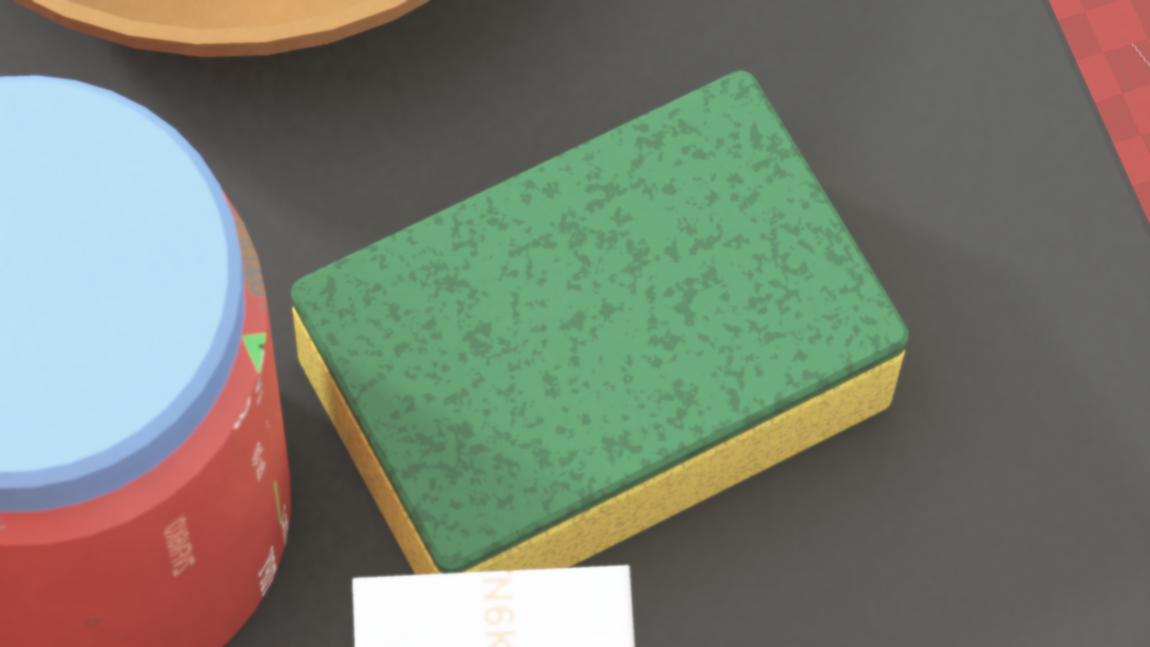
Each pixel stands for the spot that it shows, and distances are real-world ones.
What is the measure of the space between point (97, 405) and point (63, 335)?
0.043ft

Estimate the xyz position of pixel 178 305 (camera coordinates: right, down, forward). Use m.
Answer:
(-0.062, -0.003, 0.615)

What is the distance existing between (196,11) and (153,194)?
0.432 feet

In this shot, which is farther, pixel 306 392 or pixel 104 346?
pixel 306 392

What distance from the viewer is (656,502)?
0.71 m

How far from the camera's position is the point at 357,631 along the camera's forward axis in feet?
1.75

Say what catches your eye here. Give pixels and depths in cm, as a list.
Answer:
- sponge (600, 339): 70.0 cm

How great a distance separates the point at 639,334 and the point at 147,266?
0.12m

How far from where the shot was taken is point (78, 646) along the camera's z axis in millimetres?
670

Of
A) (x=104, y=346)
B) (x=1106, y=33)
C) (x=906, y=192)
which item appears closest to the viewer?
(x=104, y=346)

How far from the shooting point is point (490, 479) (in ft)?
2.26

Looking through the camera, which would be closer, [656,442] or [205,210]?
[205,210]

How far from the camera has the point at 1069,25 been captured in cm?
167.4

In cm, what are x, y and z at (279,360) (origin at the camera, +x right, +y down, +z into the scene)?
(-5.5, 0.7, 73.3)

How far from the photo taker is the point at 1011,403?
0.73m

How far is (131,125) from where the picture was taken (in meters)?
0.63

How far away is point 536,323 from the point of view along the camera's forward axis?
0.70 meters

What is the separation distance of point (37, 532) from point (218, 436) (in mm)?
33
